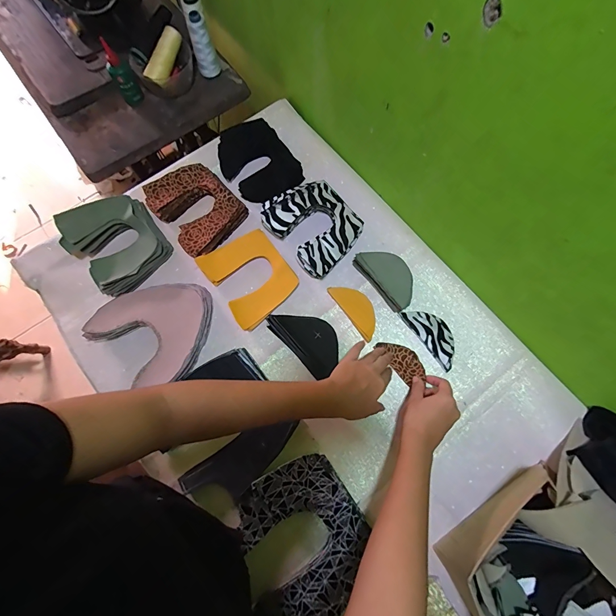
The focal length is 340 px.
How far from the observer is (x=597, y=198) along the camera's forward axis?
33.8cm

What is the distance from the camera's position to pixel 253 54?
2.404 feet

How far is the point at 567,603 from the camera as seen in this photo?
0.43 m

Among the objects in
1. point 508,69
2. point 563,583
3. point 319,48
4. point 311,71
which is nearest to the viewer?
point 508,69

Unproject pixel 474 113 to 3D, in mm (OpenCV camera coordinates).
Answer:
(192, -224, 386)

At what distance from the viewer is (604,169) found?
31.8 cm

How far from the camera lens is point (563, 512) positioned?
0.40 meters

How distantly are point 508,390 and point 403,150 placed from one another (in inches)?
16.34

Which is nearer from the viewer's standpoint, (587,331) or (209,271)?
(587,331)

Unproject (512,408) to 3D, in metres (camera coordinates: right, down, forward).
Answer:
(0.321, 0.158, 0.527)

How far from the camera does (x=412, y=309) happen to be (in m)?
0.57

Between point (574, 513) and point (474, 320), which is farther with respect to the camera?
point (474, 320)

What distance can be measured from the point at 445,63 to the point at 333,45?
0.22m

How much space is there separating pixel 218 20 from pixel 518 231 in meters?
0.82

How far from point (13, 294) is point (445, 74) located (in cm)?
181.6

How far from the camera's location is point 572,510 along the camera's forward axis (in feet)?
1.30

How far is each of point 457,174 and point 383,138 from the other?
14.9 centimetres

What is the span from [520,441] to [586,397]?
124mm

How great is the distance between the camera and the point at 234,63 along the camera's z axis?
79.2 cm

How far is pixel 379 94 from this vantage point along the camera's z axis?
49.4 cm

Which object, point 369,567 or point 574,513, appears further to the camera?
point 574,513

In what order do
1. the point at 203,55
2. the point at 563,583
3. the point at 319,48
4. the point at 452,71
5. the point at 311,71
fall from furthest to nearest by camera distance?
the point at 203,55 > the point at 311,71 > the point at 319,48 > the point at 563,583 > the point at 452,71

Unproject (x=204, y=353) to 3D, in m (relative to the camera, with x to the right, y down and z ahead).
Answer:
(-0.172, 0.076, 0.555)
